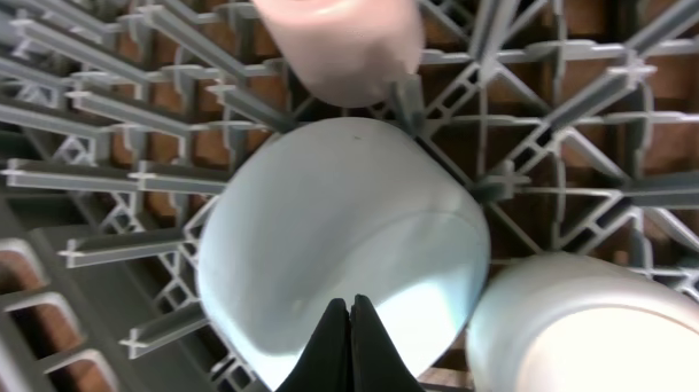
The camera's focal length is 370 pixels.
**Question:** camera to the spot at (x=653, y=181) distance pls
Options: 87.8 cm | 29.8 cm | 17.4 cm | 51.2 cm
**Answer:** 17.4 cm

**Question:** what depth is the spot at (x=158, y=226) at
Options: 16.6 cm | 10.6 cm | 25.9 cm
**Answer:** 25.9 cm

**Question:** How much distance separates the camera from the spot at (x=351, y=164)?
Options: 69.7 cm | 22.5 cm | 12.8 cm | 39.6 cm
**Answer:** 12.8 cm

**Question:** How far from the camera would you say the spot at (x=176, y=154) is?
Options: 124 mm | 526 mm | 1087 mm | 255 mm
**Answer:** 255 mm

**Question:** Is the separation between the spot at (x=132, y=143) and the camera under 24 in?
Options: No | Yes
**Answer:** Yes

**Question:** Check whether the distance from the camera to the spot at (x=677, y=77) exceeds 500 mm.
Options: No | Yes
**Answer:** No

